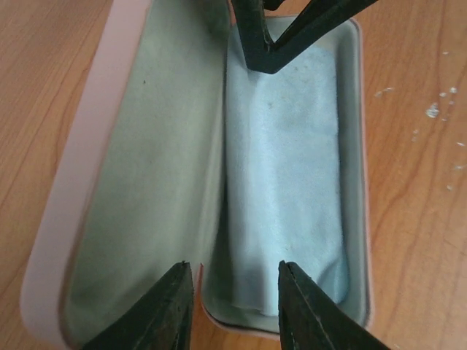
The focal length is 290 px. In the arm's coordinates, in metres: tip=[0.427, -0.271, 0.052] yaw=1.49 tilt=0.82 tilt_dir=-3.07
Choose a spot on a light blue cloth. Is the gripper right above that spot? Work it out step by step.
Light blue cloth: pixel (284, 189)
Where the gripper would land: (245, 282)
Offset right in the picture ≈ 0.019 m
Offset up in the picture ≈ 0.042 m
Picture right, in the arm's axes = (cos(yaw), sin(yaw)) = (cos(1.49), sin(1.49)) = (0.081, 0.997)
Picture up, in the arm's axes = (-sin(yaw), cos(yaw)) = (-0.997, 0.081)
Move = offset right × picture right + offset up × picture up = 0.019 × (0.081, 0.997) + 0.042 × (-0.997, 0.081) = (-0.040, 0.022) m
New position = tip + move = (0.427, -0.271) + (-0.040, 0.022) = (0.387, -0.249) m
Distance to move = √((-0.040)² + 0.022²) = 0.046 m
Lined up (within 0.02 m)? 0.046 ≥ 0.02, so no
